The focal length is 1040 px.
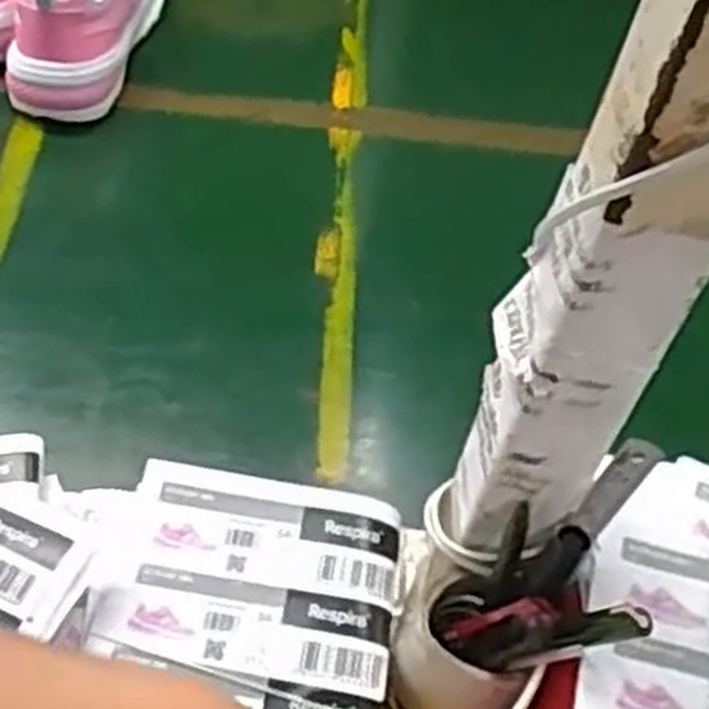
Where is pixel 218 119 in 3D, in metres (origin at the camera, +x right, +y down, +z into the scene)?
(-0.109, -0.188, 0.811)

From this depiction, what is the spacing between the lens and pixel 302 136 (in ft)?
2.724

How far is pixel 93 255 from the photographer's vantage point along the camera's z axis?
2.265 ft

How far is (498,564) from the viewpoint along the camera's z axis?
46.1 centimetres

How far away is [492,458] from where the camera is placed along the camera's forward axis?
0.418 metres

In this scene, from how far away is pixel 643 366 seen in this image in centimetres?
36.6

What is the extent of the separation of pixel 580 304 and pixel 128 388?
363 millimetres

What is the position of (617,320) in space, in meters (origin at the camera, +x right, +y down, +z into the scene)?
(0.085, -0.012, 0.350)

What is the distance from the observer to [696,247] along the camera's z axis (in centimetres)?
32.6

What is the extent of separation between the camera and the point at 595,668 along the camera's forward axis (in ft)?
1.381

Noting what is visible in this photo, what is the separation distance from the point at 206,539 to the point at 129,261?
0.830 feet

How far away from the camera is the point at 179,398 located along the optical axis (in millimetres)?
636

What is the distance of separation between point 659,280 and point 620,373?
0.045 m

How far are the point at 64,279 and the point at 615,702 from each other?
432mm

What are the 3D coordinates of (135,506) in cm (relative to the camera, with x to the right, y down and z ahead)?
(-11.1, 7.7, 51.9)

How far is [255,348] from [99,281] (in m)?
0.118

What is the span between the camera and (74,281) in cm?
67.3

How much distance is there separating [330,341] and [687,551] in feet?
0.938
